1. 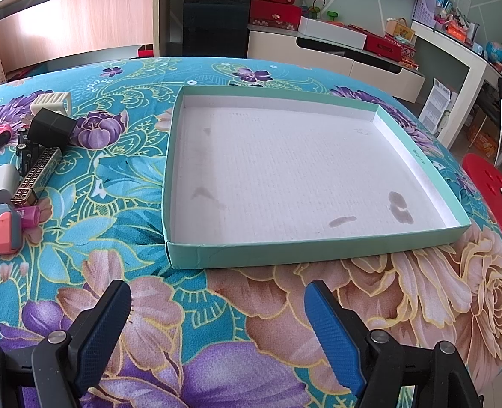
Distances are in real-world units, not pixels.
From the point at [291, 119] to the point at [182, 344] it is 284 mm.
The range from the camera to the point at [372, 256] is 199 mm.
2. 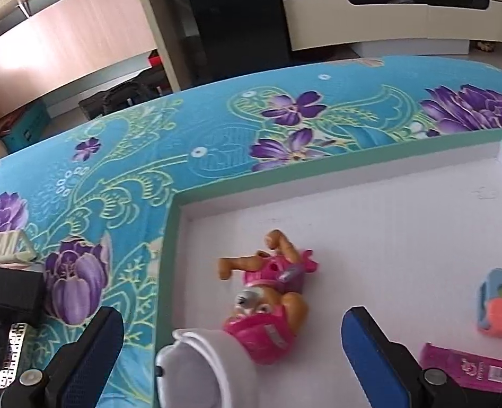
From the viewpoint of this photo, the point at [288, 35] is 1164 mm away.
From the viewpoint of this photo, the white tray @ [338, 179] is 239 mm away.
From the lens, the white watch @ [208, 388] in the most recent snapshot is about 151 mm away.
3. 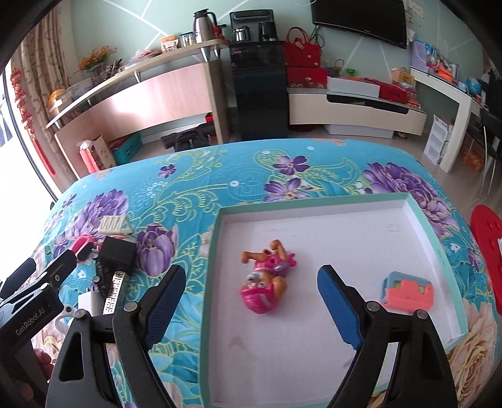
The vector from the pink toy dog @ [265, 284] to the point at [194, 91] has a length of 1405 mm.
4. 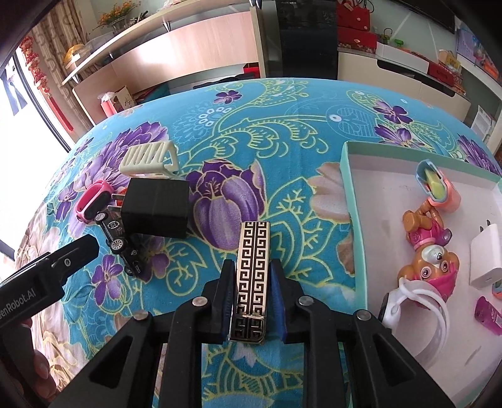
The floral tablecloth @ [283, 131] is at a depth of 192 mm.
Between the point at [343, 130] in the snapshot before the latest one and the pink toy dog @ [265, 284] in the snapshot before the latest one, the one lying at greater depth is the point at [343, 130] in the snapshot before the latest one.
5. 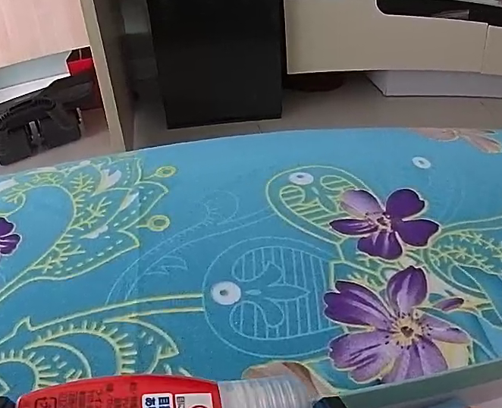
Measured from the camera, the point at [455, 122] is 1300 mm away.
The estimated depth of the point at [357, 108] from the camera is 1333 mm.
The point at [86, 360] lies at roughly 204 mm from the camera.
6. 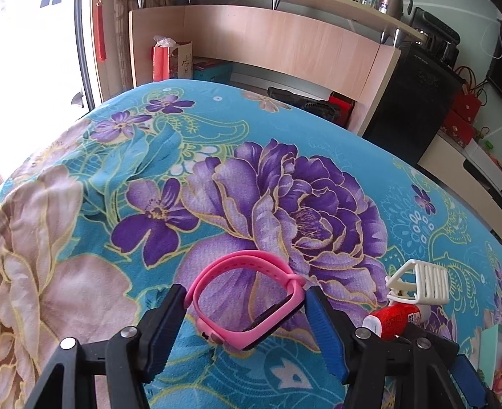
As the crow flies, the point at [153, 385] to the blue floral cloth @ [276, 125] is 289 mm.
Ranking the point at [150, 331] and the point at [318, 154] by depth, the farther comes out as the point at [318, 154].
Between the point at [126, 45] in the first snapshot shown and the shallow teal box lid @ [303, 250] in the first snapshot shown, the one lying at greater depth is the point at [126, 45] in the first snapshot shown.
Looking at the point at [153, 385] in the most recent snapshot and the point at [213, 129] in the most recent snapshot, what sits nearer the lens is the point at [153, 385] in the most recent snapshot.
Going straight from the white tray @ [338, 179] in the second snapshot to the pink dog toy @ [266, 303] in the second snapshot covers 121 mm.
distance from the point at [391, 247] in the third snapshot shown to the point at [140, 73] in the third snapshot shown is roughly 1672 mm
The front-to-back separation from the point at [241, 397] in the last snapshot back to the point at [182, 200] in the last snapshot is 79 mm.
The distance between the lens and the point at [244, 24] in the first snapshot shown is 1092 mm.
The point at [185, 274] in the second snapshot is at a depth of 219 mm.
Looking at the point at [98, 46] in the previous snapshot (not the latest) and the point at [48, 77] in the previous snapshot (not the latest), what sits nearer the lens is the point at [98, 46] in the previous snapshot (not the latest).
